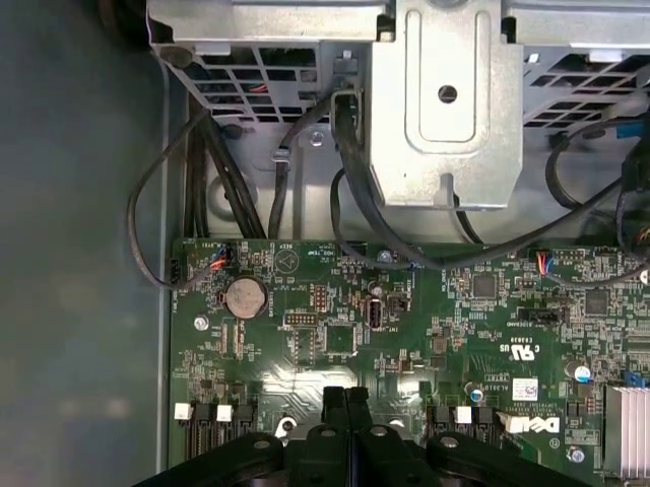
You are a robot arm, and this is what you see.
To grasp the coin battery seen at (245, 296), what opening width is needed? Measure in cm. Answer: Approx. 2.2 centimeters.
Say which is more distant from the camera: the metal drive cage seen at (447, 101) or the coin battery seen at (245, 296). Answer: The coin battery.
